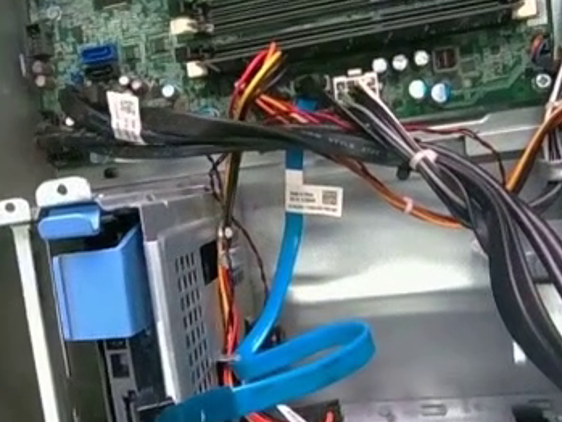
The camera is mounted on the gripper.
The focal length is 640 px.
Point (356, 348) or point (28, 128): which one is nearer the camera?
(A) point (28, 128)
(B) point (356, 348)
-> B
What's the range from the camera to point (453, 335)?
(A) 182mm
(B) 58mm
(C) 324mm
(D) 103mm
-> C
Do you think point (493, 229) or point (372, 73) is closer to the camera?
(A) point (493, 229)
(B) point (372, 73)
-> A
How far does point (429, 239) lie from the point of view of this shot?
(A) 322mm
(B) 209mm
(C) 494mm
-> A
